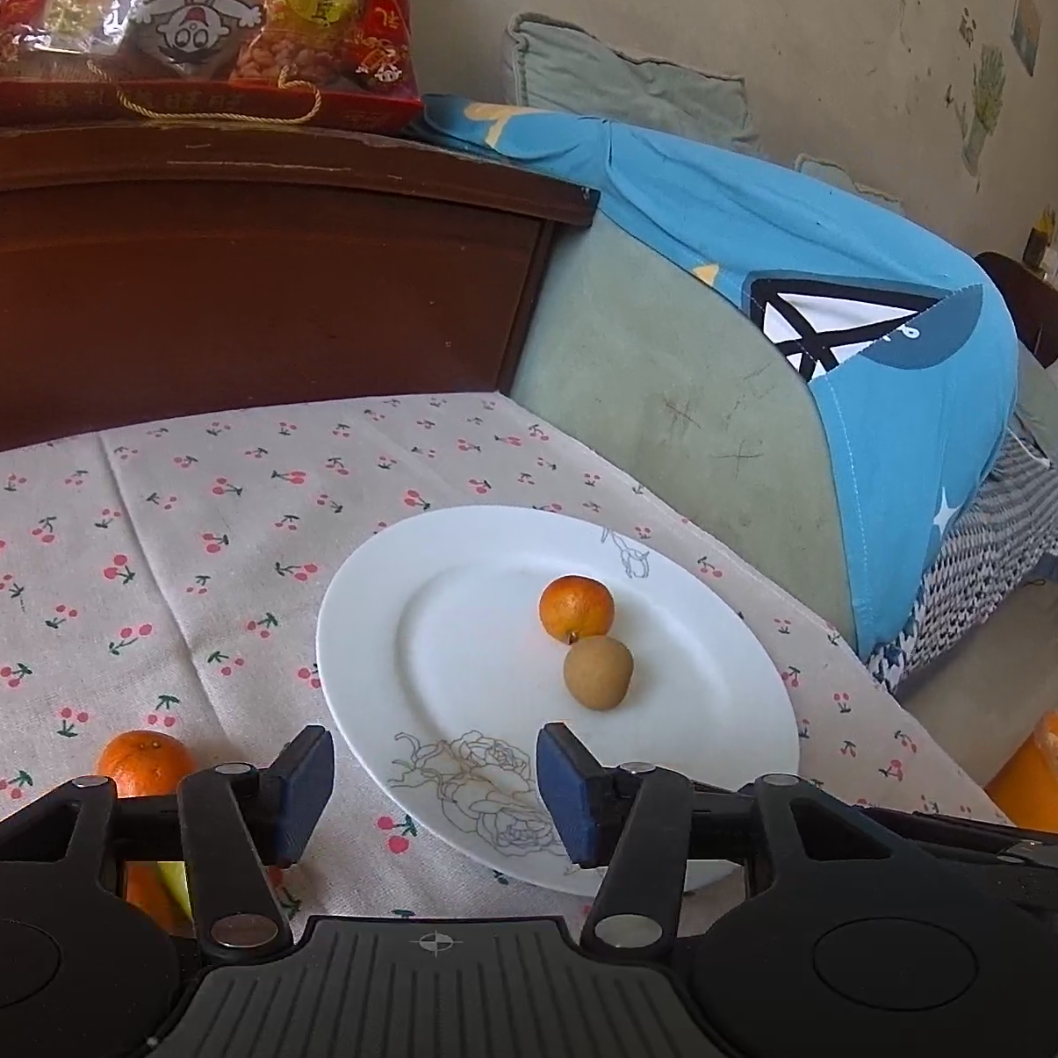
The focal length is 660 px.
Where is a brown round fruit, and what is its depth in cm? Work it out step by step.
Position in the image: (599, 672)
Edge pixels: (587, 708), (607, 636)
Size in the image = √((607 − 587)² + (708 − 636)²) = 75 px
Real size ≈ 2.8 cm
Depth = focal length × real size / size in the image = 660 × 2.8 / 75 = 24.6 cm
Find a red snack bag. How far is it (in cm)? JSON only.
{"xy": [183, 44], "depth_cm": 34.2}
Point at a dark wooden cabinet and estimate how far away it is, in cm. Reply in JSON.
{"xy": [192, 298], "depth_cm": 32.2}
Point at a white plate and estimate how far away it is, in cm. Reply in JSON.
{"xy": [437, 579], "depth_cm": 28.2}
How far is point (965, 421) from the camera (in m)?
0.23
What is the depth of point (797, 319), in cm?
28.8
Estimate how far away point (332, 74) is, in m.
0.41
